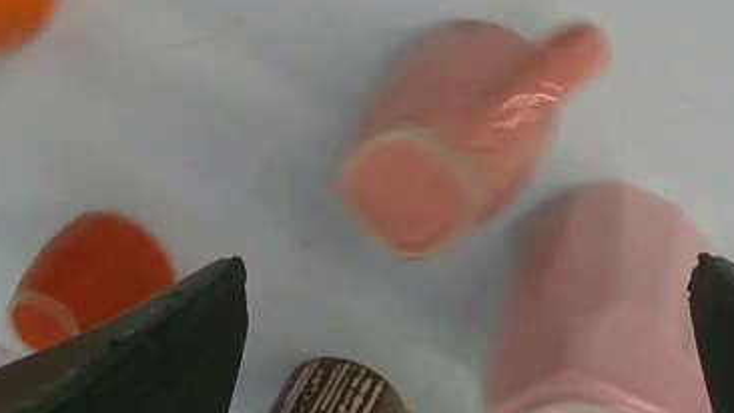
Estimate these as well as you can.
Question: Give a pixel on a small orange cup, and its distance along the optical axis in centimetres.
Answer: [91, 277], 35.5 centimeters

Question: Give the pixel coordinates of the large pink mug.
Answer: [602, 351]

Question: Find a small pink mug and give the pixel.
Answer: [452, 135]

